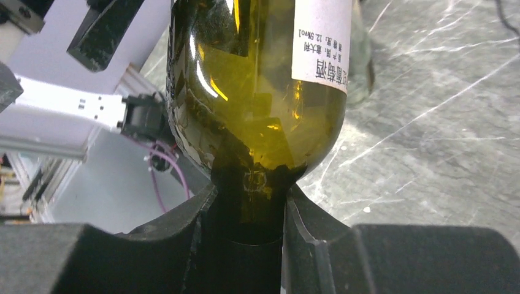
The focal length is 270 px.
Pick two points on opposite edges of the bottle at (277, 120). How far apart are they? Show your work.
Real size: about 7.0 cm
Edge pixels: (169, 115), (342, 124)
Size in pixels = sqrt((342 - 169)^2 + (124 - 115)^2) = 173 px
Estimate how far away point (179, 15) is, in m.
0.104
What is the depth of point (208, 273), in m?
0.089
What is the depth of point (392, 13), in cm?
46.2
